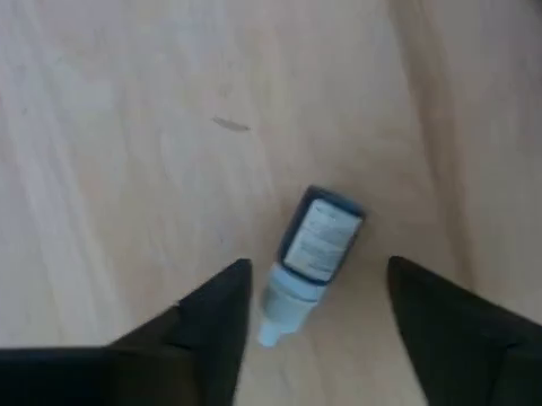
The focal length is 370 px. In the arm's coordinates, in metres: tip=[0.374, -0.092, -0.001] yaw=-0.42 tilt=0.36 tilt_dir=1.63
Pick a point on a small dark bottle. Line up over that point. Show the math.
Small dark bottle: pixel (314, 244)
Spot straight below the gripper: (318, 270)
Error right in the picture ≈ 0.000 m
Error up in the picture ≈ 0.009 m
Picture right, in the arm's axes = (cos(yaw), sin(yaw)) = (cos(-0.42), sin(-0.42)) = (0.913, -0.408)
Picture up, in the arm's axes = (-sin(yaw), cos(yaw)) = (0.408, 0.913)
Move = error right × picture right + error up × picture up = 0.000 × (0.913, -0.408) + 0.009 × (0.408, 0.913) = (0.004, 0.008) m
Target = tip + move = (0.374, -0.092) + (0.004, 0.008) = (0.378, -0.084) m
Length of the move = √(0.004² + 0.008²) = 0.009 m
Lined up already (within 0.02 m)? 0.009 < 0.02, so yes
